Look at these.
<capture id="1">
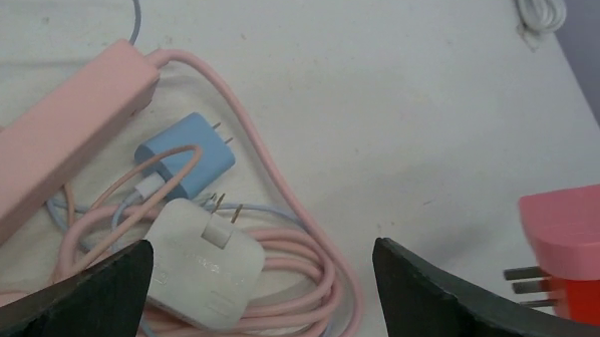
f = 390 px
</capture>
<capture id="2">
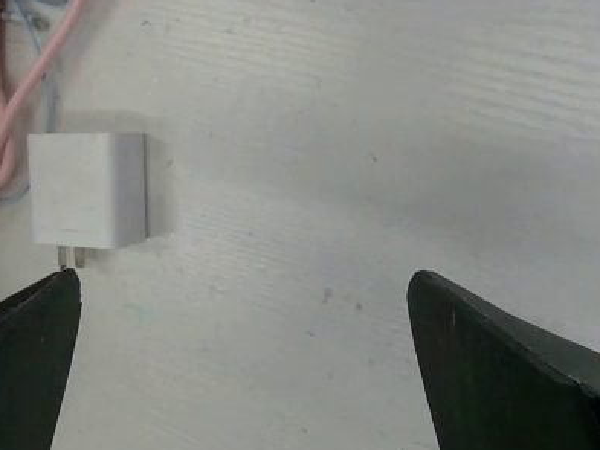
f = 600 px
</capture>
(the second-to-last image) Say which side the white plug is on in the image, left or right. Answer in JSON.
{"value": "left"}
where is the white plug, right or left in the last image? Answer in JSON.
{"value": "left"}
